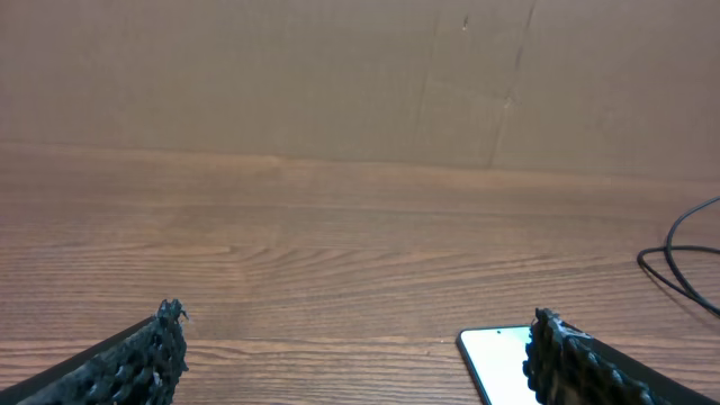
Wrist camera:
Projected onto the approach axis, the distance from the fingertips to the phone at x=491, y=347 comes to 14.6 cm.
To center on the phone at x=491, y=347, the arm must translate right.
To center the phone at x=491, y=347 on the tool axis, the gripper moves 10.7 cm right and 16.6 cm down.
